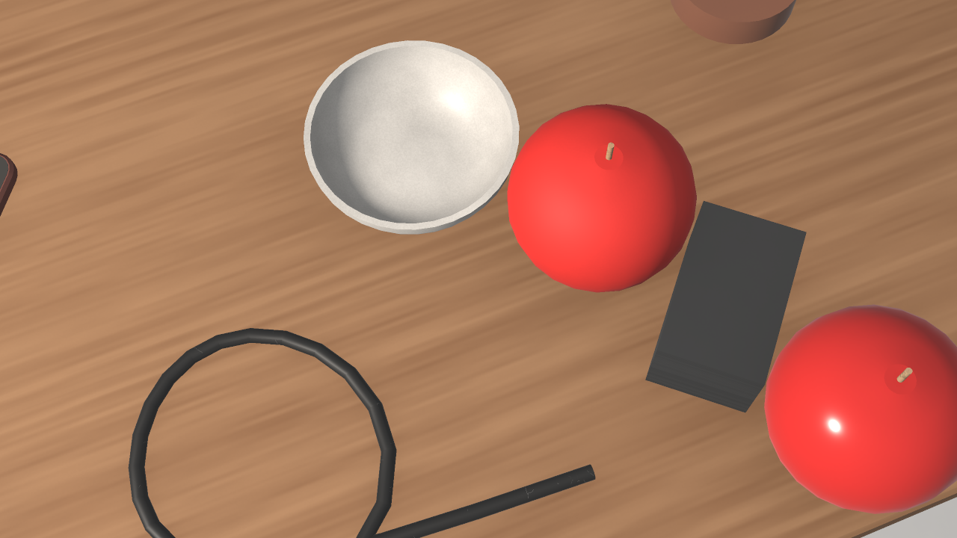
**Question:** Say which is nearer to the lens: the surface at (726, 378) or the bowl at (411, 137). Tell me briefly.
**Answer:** Closer: the surface at (726, 378)

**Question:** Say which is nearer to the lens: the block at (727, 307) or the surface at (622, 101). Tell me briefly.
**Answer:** Closer: the block at (727, 307)

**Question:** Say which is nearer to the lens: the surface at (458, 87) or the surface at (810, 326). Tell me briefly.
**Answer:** Closer: the surface at (810, 326)

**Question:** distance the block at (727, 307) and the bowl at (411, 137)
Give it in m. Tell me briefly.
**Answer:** ~0.173 m

